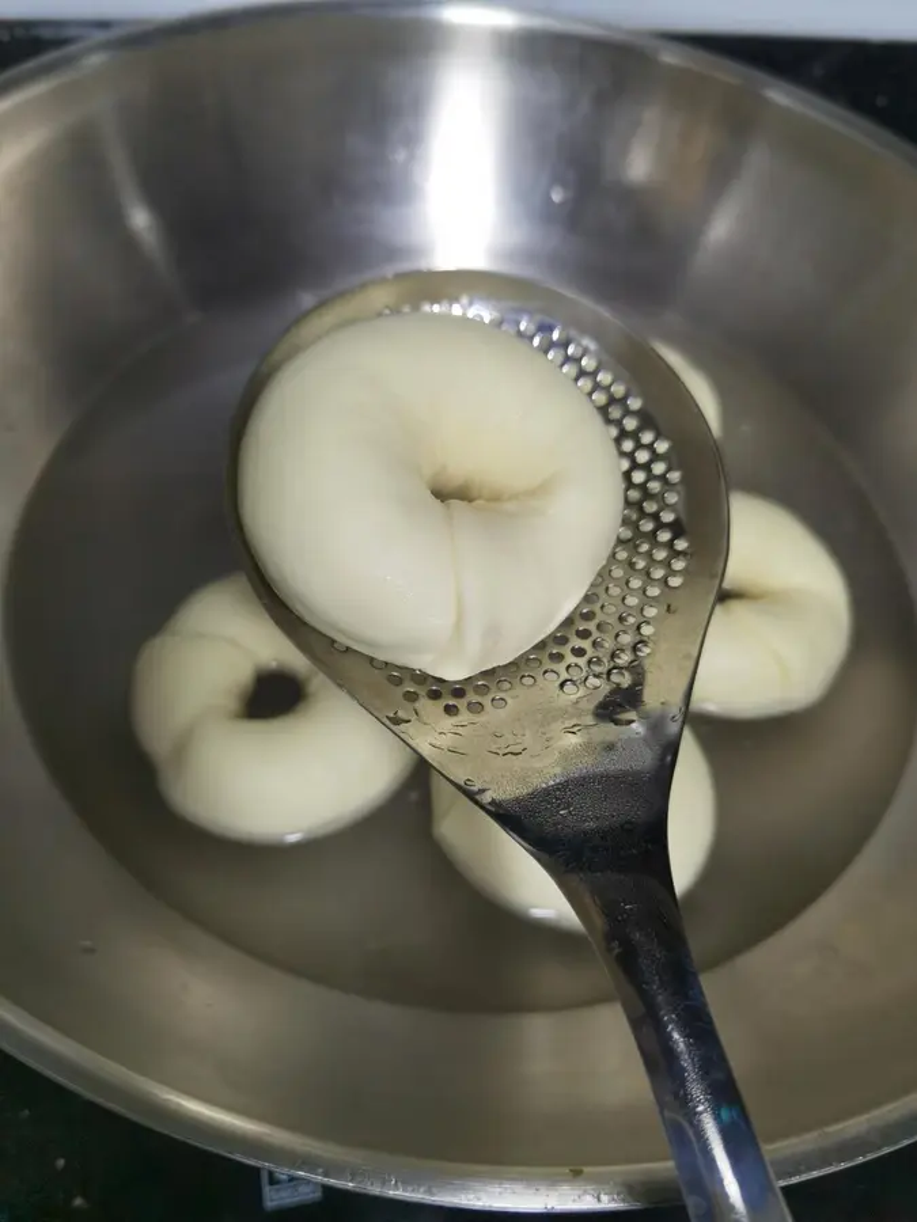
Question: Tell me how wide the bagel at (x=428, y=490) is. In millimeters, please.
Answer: roughly 92 millimeters

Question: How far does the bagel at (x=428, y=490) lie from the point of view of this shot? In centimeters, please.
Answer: roughly 39.1 centimeters

